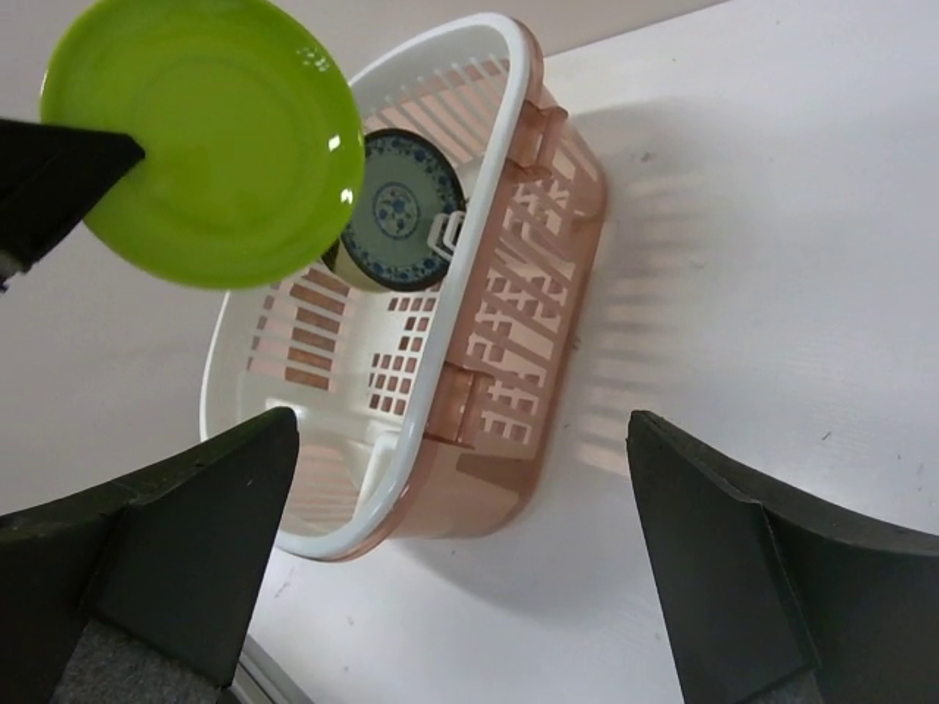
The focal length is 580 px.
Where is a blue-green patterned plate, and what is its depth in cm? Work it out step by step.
Location: (413, 184)
Opposite edges: (387, 288), (423, 139)
Apparent size = √((423 − 387)² + (288 − 139)²) = 153 px
True size ≈ 13.0 cm
Distance from the camera = focal length × true size / apparent size = 580 × 13.0 / 153 = 49.3 cm
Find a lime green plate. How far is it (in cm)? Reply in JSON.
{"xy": [236, 103], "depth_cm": 30.5}
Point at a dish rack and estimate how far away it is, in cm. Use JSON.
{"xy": [421, 395], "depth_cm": 32.6}
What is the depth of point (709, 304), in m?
0.408
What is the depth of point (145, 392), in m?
0.775
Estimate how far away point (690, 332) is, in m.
0.411
